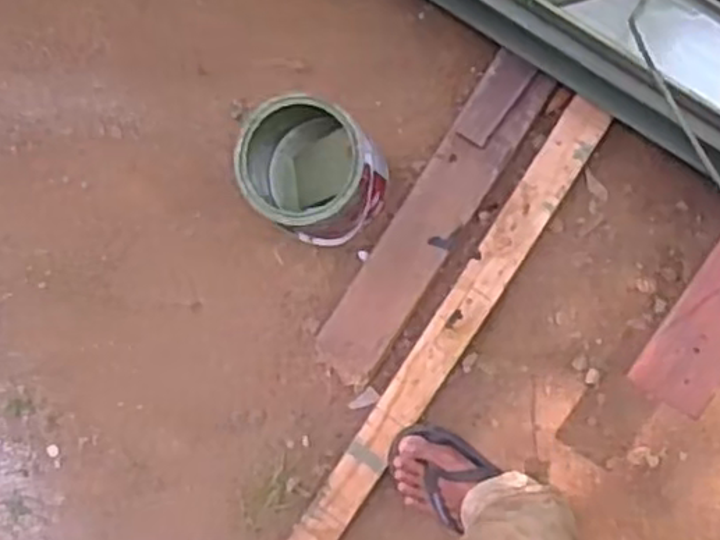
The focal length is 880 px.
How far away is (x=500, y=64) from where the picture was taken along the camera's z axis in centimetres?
121.2

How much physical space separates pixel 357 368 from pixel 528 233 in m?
0.306

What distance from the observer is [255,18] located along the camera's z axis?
50.61 inches

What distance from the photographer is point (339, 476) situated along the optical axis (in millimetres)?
1233

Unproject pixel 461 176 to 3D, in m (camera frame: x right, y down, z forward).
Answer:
(0.141, -0.130, 1.207)

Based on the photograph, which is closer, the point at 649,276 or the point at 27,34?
the point at 649,276

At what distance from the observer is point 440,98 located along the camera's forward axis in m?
1.259

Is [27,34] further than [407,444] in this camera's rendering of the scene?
Yes

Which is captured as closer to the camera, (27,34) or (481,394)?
(481,394)

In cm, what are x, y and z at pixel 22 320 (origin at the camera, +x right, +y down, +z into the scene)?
(-52.1, 7.8, 135.6)

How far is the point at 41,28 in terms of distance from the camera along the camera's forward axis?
1384 millimetres

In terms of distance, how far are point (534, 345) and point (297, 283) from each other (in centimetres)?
35.0

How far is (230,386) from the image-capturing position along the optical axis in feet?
4.258

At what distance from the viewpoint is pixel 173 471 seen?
1.311 metres

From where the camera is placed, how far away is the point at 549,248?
122.8 cm

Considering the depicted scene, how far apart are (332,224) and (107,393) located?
45.6cm

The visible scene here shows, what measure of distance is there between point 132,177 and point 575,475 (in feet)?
2.562

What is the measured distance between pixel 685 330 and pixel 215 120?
28.47 inches

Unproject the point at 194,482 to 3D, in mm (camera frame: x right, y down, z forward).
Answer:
(-245, 313, 1307)

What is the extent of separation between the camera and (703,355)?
0.983m

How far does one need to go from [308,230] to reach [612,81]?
1.414 ft
